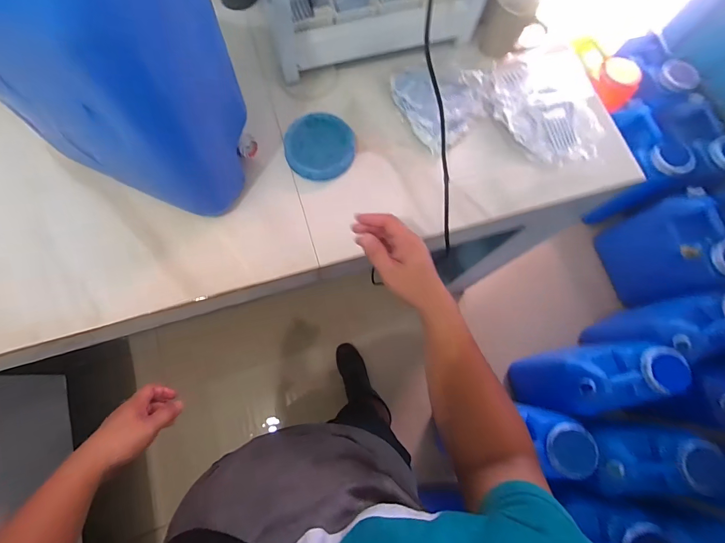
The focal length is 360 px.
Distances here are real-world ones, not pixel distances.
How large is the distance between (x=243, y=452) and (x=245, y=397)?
1082mm

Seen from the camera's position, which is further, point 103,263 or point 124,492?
point 124,492

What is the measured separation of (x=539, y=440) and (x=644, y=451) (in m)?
0.299

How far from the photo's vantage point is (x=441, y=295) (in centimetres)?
46.2

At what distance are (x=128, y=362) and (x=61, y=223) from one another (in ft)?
2.989

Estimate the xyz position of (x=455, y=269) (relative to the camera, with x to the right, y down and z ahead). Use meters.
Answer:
(0.284, -0.008, 1.157)

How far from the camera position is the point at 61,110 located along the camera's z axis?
0.371 metres

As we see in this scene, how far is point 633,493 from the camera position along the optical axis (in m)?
1.023

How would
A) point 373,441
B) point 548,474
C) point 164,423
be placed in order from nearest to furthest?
1. point 164,423
2. point 373,441
3. point 548,474

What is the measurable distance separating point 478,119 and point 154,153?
0.515 m

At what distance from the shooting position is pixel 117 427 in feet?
1.421

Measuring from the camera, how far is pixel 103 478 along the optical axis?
0.396m

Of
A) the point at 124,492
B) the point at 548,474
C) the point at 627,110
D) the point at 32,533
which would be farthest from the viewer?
the point at 627,110

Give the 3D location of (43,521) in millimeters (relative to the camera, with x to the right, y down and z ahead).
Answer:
(-318, 248, 344)

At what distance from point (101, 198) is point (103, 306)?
0.176m

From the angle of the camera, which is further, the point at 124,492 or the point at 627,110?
the point at 627,110

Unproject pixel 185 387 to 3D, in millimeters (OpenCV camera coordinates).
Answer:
(-707, 460, 1409)

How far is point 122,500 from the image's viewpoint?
3.844 feet

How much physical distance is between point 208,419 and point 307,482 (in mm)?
1272

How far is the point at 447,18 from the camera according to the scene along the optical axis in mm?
645

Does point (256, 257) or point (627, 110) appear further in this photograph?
point (627, 110)

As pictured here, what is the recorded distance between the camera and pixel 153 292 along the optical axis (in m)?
0.554

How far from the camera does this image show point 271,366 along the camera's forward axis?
149.5 cm
